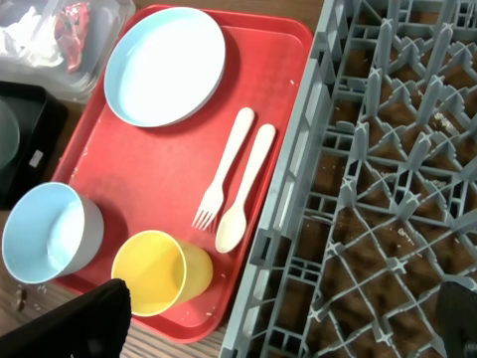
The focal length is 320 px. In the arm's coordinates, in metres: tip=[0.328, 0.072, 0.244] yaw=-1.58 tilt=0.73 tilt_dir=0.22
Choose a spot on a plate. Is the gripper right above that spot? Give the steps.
Plate: pixel (165, 65)
Spot straight below the gripper: (332, 278)
Error right in the picture ≈ -0.224 m
Error up in the picture ≈ 0.286 m
Picture right, in the arm's axes = (cos(yaw), sin(yaw)) = (cos(-1.58), sin(-1.58)) = (-0.009, -1.000)
Picture up, in the arm's axes = (-sin(yaw), cos(yaw)) = (1.000, -0.009)
Move = error right · picture right + error up · picture up = -0.224 · (-0.009, -1.000) + 0.286 · (1.000, -0.009) = (0.288, 0.221) m
Target = tip + move = (0.328, 0.072) + (0.288, 0.221) = (0.616, 0.293) m
Length of the move = √(0.288² + 0.221²) = 0.363 m
Lined up (within 0.02 m)? 0.363 ≥ 0.02, so no
